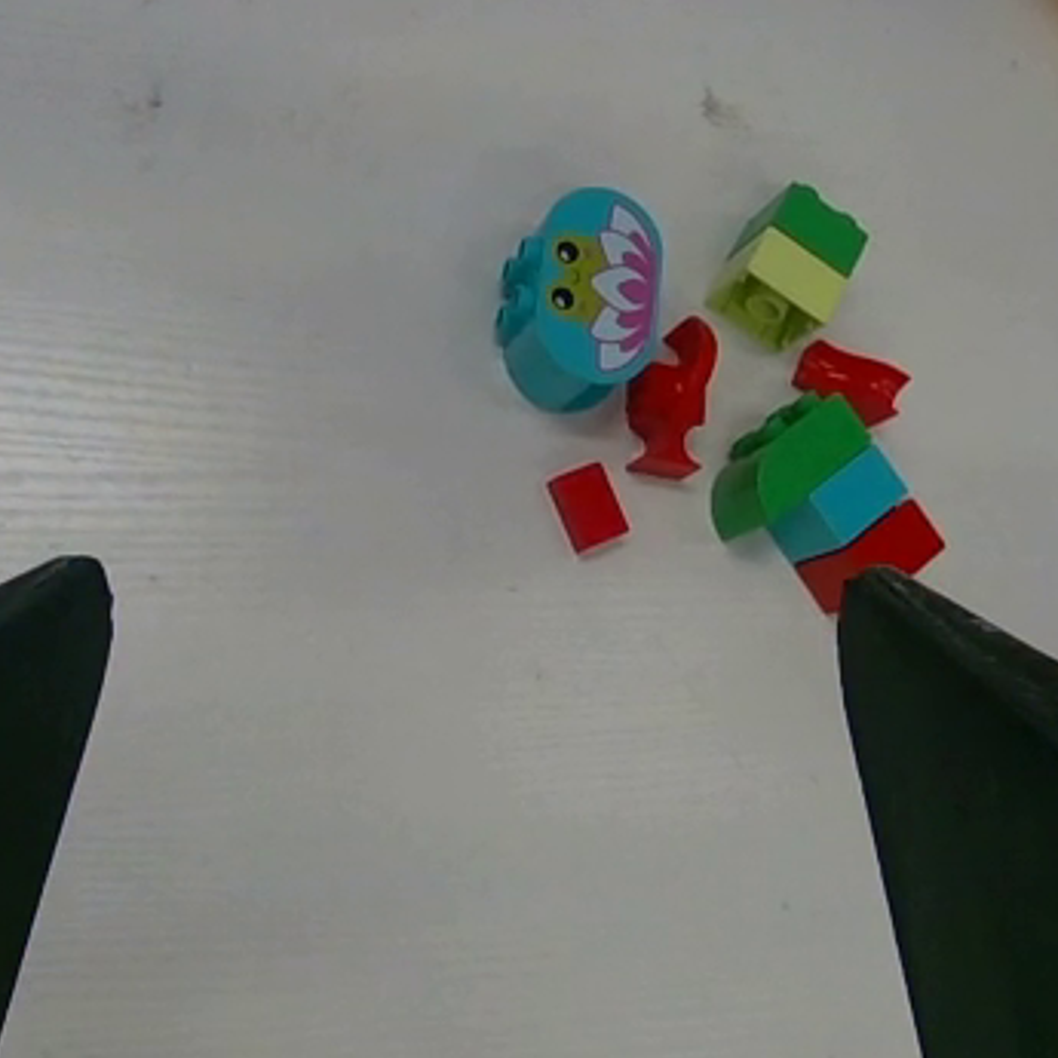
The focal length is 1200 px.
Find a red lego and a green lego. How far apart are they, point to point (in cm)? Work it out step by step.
Red lego: at (667, 394), depth ≈ 36.6 cm
Green lego: at (798, 449), depth ≈ 35.9 cm
Offset across the image ≈ 4.2 cm
Depth offset = 36.6 - 35.9 = 0.7 cm
Total distance = √(offset across the image² + depth offset²) = √(4.2² + 0.7²) = 4.3 cm
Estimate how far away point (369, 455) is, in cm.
35.1
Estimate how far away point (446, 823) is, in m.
0.331
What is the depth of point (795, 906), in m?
0.355
